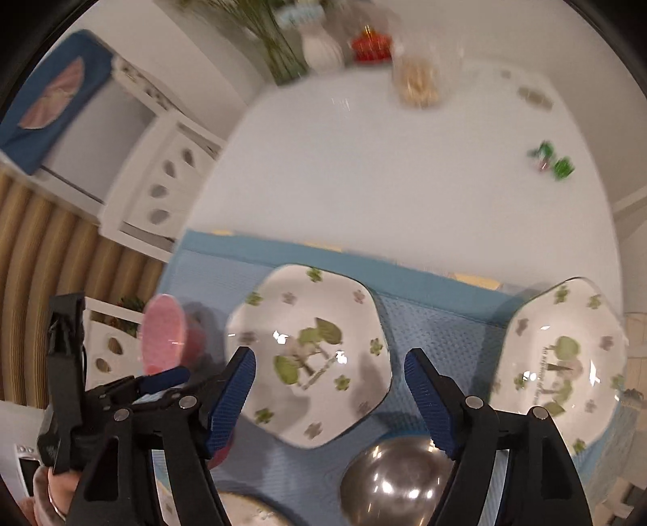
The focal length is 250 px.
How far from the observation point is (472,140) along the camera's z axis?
0.852 feet

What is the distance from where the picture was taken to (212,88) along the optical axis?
0.45m

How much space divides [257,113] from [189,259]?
1.274ft

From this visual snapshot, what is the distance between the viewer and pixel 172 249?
507 millimetres

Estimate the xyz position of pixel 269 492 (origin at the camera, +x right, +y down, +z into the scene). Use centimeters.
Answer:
(-6.9, 25.8, 22.8)

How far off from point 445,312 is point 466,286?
0.114ft

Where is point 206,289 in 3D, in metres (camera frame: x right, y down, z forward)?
(-0.179, 0.006, 0.348)

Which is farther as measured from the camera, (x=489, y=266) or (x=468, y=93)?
(x=468, y=93)

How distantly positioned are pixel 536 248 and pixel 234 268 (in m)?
0.39

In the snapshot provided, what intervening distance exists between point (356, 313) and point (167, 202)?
53.4 cm

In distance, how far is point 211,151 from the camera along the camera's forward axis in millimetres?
575

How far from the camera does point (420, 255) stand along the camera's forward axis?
0.818 feet

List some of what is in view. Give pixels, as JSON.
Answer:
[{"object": "shiny steel bowl", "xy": [398, 482]}]

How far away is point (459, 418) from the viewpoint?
0.07 meters

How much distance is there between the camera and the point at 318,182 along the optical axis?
33.1cm

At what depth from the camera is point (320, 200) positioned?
1.048 ft

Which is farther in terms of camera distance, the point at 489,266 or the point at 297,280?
the point at 297,280

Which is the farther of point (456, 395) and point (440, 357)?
point (440, 357)
